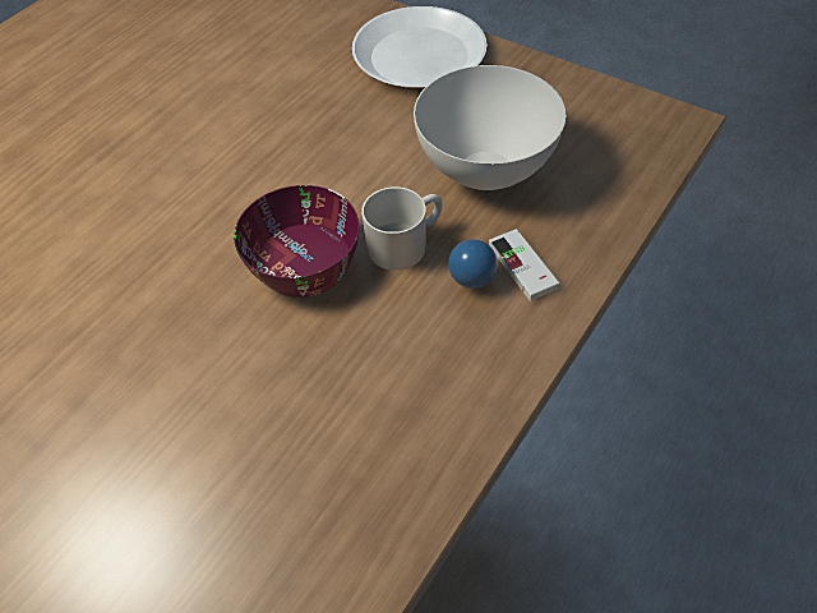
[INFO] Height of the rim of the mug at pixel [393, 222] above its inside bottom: 5.8 centimeters
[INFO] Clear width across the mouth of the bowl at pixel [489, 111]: 18.1 centimeters
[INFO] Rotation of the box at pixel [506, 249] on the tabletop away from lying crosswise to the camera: 64°
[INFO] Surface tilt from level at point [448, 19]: 40°
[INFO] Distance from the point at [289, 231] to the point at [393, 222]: 13.0 centimeters
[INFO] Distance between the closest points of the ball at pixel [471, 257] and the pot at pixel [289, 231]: 10.7 centimeters
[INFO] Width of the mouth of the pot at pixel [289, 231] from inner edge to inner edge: 14.2 centimeters
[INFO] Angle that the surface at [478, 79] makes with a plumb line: 12°
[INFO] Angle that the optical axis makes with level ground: 53°
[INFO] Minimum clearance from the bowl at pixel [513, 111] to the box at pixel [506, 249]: 5.4 centimeters
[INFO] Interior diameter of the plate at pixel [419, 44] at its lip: 19.3 centimeters
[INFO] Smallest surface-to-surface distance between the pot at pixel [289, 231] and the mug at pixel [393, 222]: 0.5 centimeters
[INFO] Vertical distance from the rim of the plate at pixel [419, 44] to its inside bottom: 2.0 centimeters
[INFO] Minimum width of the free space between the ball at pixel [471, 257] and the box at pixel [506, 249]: 1.7 centimeters
